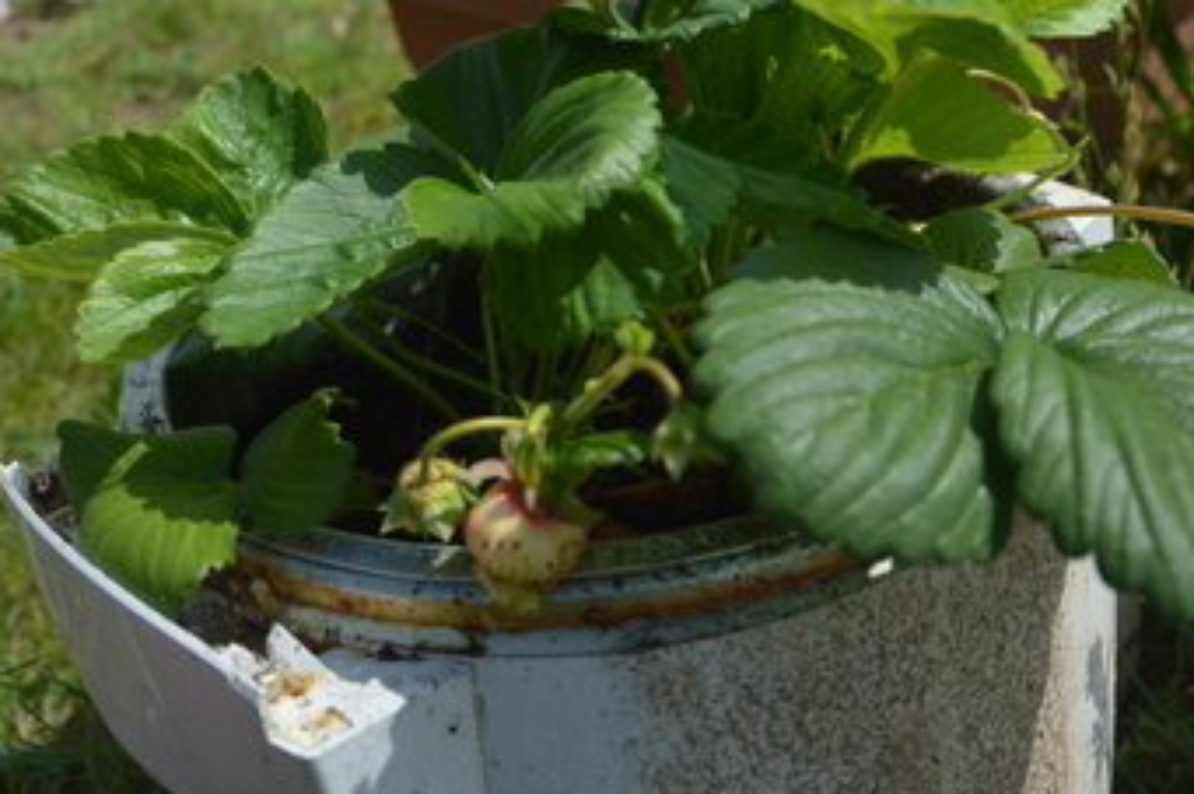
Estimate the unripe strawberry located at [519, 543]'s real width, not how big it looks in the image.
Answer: 2.6 cm
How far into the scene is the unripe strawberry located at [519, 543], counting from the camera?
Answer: 53.3 cm
